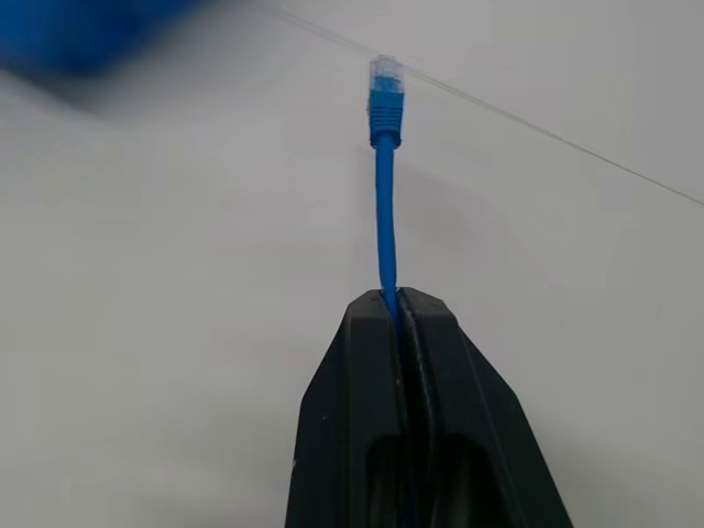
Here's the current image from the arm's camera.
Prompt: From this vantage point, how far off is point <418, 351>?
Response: 7.0cm

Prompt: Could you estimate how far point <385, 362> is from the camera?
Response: 6.7cm

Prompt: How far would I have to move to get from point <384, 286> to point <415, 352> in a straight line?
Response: 2.5cm

